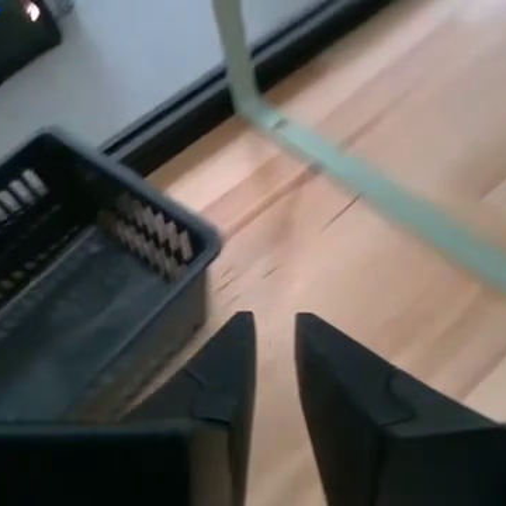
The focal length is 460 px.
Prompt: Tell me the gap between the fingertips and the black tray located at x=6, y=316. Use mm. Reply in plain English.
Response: About 166 millimetres from the black tray located at x=6, y=316.

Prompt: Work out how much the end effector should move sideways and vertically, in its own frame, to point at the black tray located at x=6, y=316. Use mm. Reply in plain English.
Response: To line the gripper up with the black tray located at x=6, y=316 in its own frame, it should move 123 millimetres to the left and 47 millimetres down.

